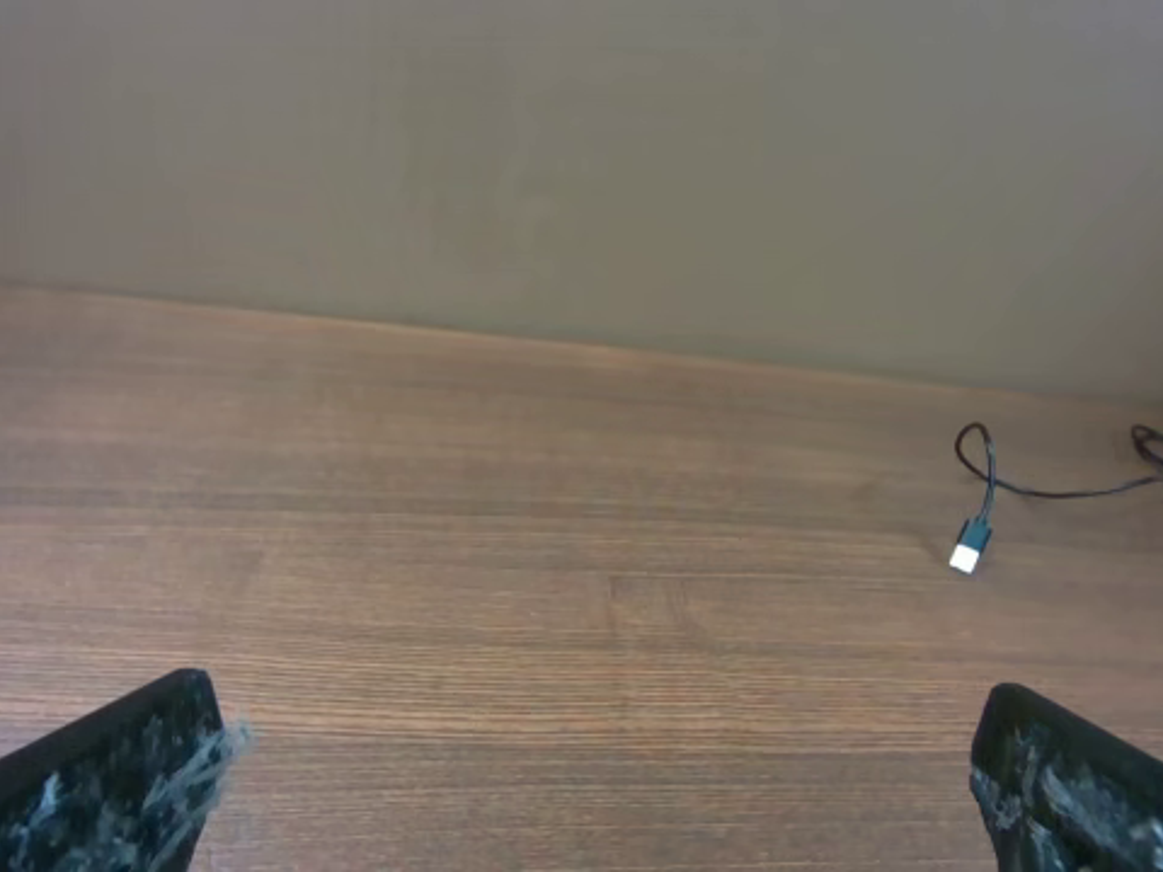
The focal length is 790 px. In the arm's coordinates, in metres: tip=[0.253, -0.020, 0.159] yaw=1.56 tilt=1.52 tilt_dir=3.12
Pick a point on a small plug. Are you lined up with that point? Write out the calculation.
Small plug: pixel (977, 531)
Going straight down, the gripper lands: below the picture
Offset right in the picture ≈ 0.239 m
Offset up in the picture ≈ 0.302 m
Picture right, in the arm's axes = (cos(yaw), sin(yaw)) = (cos(1.56), sin(1.56)) = (0.011, 1.000)
Picture up, in the arm's axes = (-sin(yaw), cos(yaw)) = (-1.000, 0.011)
Move = offset right × picture right + offset up × picture up = 0.239 × (0.011, 1.000) + 0.302 × (-1.000, 0.011) = (-0.299, 0.242) m
Goal = tip + move = (0.253, -0.020) + (-0.299, 0.242) = (-0.046, 0.222) m
Distance to move = √((-0.299)² + 0.242²) = 0.385 m
Lined up (within 0.02 m)? 0.385 ≥ 0.02, so no
